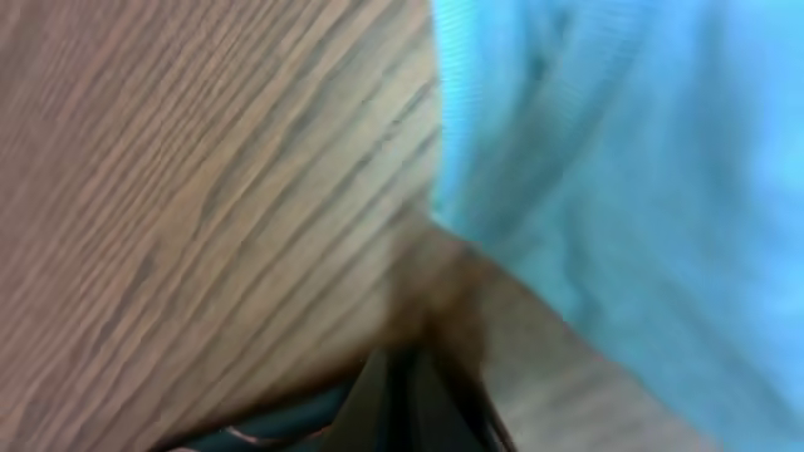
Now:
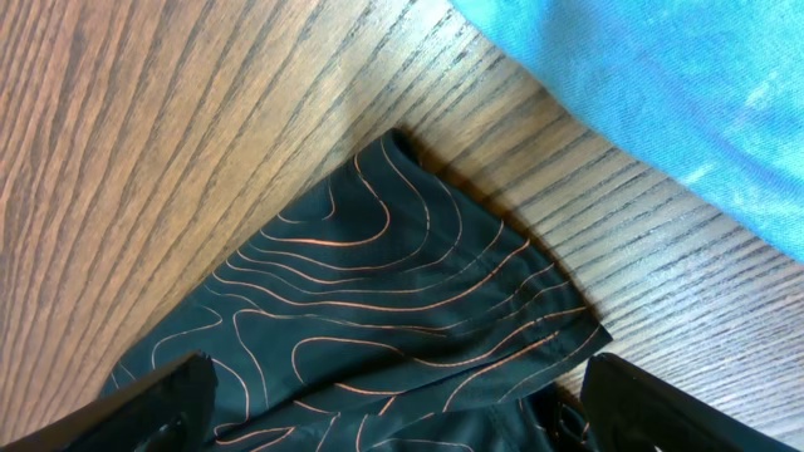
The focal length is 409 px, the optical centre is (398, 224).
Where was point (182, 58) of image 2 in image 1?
[247, 293]
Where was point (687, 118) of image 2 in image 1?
[786, 420]
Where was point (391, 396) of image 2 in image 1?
out of view
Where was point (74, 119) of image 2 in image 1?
[124, 331]
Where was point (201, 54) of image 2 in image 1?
[267, 293]
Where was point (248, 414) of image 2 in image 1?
out of view
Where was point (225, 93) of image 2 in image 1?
[286, 329]
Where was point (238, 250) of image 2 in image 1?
out of view
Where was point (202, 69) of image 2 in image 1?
[266, 305]
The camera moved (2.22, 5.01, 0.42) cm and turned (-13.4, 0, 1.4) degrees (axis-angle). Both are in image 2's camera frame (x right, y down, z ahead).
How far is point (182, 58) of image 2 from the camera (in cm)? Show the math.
In image 1: (247, 293)
Lens distortion: small
Without the rotation = (247, 293) rotated by (13.4, 0, -1.4) degrees = (249, 200)
Shift in y = 200 - 58 = 142 px
Pixels from centre = 200 - 224 = -24 px
Depth = (focal length * move down - pixels from centre * move ahead) / shift = (409 * 5.01 - (-24) * 0.42) / 142 = (2049.09 - (-10.08)) / 142 = 2059.17 / 142 = 14.5 cm
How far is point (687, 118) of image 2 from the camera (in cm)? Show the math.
In image 1: (786, 420)
Lens distortion: small
Without the rotation = (786, 420) rotated by (13.4, 0, -1.4) degrees = (760, 304)
Shift in y = 304 - 118 = 186 px
Pixels from centre = 304 - 224 = 80 px
Depth = (focal length * move down - pixels from centre * move ahead) / shift = (409 * 5.01 - 80 * 0.42) / 186 = (2049.09 - 33.6) / 186 = 2015.49 / 186 = 10.8 cm
